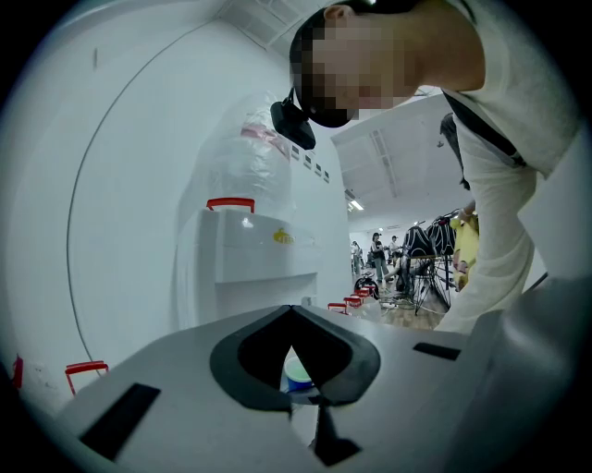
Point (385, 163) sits 3.680 m from the camera.
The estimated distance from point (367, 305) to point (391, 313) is 1.528 m.
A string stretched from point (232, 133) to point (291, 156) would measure 0.594 m.
